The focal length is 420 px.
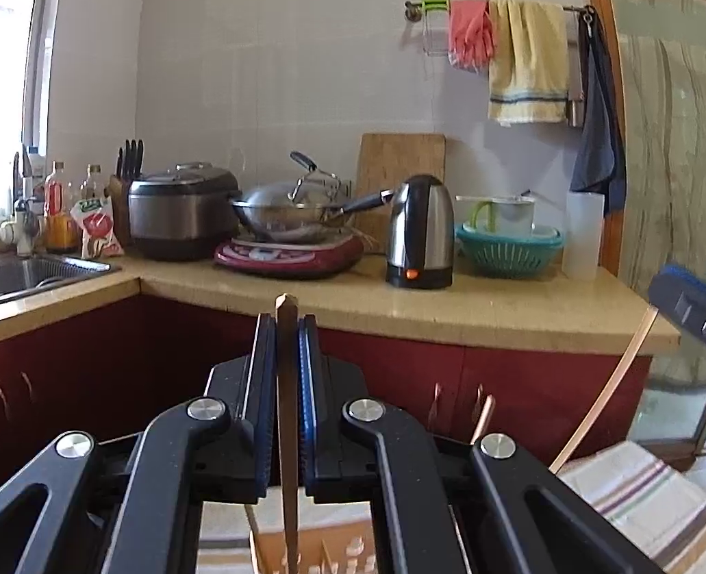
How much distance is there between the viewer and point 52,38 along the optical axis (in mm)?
961

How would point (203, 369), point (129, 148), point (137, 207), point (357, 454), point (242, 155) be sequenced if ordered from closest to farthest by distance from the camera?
point (357, 454), point (203, 369), point (137, 207), point (129, 148), point (242, 155)

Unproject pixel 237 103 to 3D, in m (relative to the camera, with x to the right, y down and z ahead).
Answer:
(-0.388, -0.624, 1.305)

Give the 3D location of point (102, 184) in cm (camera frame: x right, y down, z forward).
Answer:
(-75.1, -29.4, 108.1)

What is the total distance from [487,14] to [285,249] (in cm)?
83.4

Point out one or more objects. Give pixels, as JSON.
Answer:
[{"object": "striped cloth", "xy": [644, 508]}, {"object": "wooden chopstick", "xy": [288, 440]}]

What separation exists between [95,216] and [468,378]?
102.5 cm

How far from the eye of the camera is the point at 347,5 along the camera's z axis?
1117 millimetres

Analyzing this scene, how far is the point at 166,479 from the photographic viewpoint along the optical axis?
0.056m

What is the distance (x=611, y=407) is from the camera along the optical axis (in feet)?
2.227

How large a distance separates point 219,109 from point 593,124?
3.970 feet

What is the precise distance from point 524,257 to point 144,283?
867 mm

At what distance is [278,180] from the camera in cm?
132.7

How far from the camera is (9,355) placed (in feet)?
1.799

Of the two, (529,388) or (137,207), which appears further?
(137,207)

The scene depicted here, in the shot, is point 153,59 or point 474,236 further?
point 153,59

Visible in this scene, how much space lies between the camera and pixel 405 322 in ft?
2.338

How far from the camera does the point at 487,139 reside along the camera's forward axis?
3.667 feet
